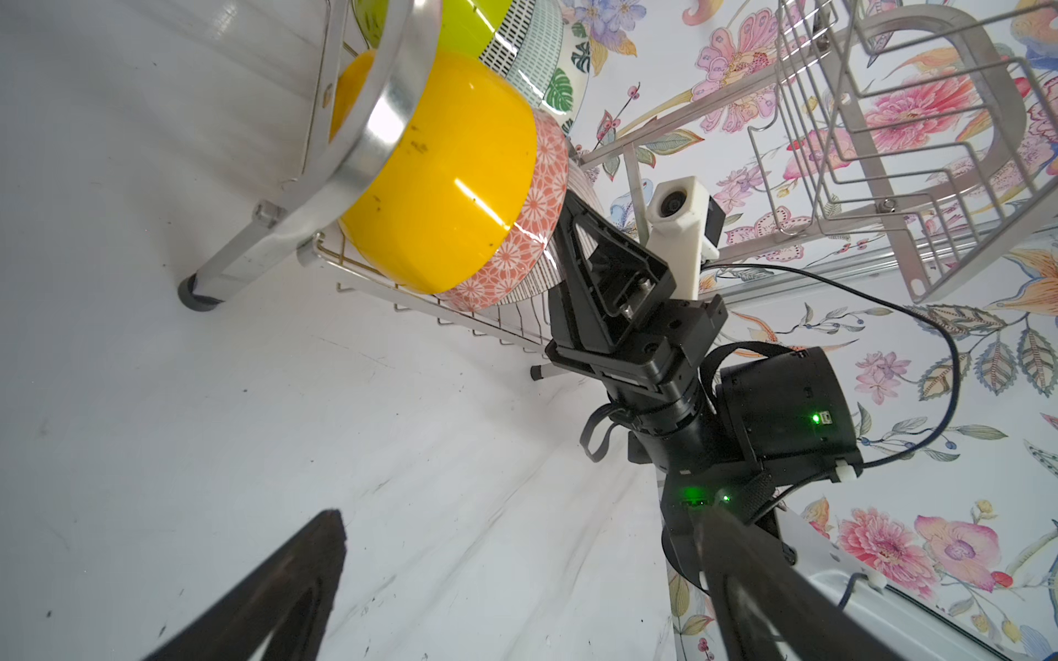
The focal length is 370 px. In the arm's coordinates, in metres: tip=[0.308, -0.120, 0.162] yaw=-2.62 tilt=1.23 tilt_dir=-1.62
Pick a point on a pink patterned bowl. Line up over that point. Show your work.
Pink patterned bowl: at (482, 290)
Spot straight below the gripper: (237, 528)
Offset right in the picture ≈ 0.037 m
Offset up in the picture ≈ 0.101 m
Picture right, in the arm's axes = (cos(yaw), sin(yaw)) = (cos(-2.62), sin(-2.62)) = (-0.867, -0.498)
Picture up, in the arm's axes = (-sin(yaw), cos(yaw)) = (0.498, -0.867)
Move = offset right · picture right + offset up · picture up = 0.037 · (-0.867, -0.498) + 0.101 · (0.498, -0.867) = (0.018, -0.106) m
Target = tip + move = (0.308, -0.120) + (0.018, -0.106) = (0.326, -0.226) m
Length of the move = √(0.018² + (-0.106)²) = 0.108 m
Lined up to begin with (within 0.02 m)? 0.108 ≥ 0.02, so no
